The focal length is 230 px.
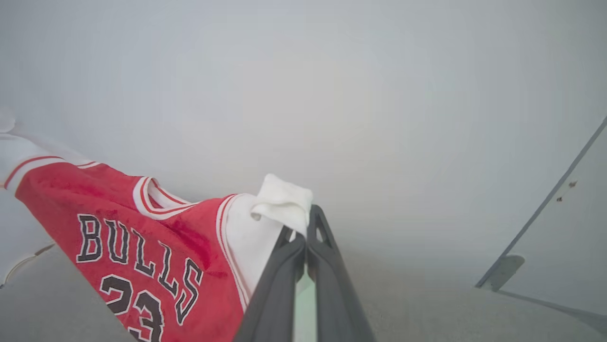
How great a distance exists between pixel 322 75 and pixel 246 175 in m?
0.31

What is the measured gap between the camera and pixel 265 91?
16.86 inches

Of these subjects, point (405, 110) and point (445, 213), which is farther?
point (445, 213)

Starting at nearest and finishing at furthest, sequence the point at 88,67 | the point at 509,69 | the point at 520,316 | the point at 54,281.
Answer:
the point at 509,69 → the point at 520,316 → the point at 54,281 → the point at 88,67

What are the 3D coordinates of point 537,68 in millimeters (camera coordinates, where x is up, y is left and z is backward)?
(133, -305, -293)

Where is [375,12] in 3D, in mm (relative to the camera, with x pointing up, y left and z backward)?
(212, -97, -311)

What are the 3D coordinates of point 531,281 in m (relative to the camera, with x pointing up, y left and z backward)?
(-0.222, -0.455, -0.450)

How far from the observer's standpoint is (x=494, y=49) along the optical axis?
0.29 meters

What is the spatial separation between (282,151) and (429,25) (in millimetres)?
325

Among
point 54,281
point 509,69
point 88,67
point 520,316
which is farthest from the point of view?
point 88,67

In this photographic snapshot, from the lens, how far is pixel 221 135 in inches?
20.62

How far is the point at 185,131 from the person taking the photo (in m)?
0.55

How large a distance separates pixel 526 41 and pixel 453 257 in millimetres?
443

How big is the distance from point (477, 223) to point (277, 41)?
1.641 feet

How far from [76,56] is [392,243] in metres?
0.85

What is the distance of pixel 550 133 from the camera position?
0.33m

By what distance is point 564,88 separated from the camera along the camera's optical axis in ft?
0.97

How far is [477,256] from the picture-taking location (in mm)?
507

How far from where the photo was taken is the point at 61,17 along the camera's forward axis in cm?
45.8

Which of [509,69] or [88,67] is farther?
[88,67]

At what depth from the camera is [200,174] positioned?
627 millimetres

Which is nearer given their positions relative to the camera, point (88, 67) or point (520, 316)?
point (520, 316)

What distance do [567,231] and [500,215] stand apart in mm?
101
